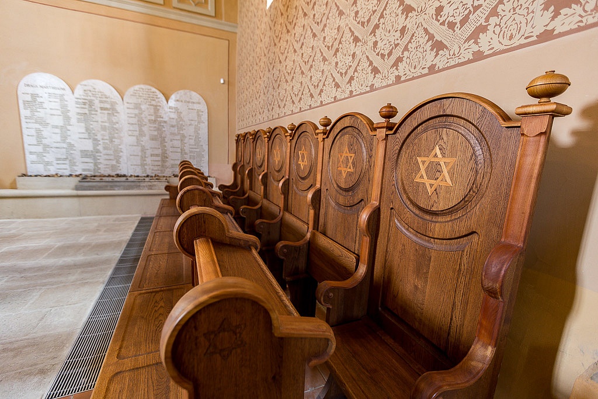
Question: Can you estimate how wide the circular carved medallion located at x=441, y=167 actually is? Tell me briefly.
Answer: About 32.6 centimeters.

Question: How far off is the star of david inlay located at x=442, y=175 from the carved wooden panel located at x=442, y=217? Tell me briefly.
Answer: ~13.1 centimeters

Question: how long is the thing, the carved wooden panel located at x=442, y=217
Tell me briefly.
Answer: I make the carved wooden panel located at x=442, y=217 about 76.1 centimeters.

Question: Tell me the actual length of the star of david inlay located at x=442, y=175. Tell me briefly.
Answer: I'd say 14.5 centimeters.

Question: Tell me how far into the scene the carved wooden panel located at x=442, y=217 sits, measured from the camera. Tell me briefly.
Answer: I'd say 100.8 centimeters.

Question: Compare the circular carved medallion located at x=441, y=167 with the pew backrest located at x=302, y=169: which one is closer to the camera? Tell me briefly.
Answer: The circular carved medallion is closer to the camera.

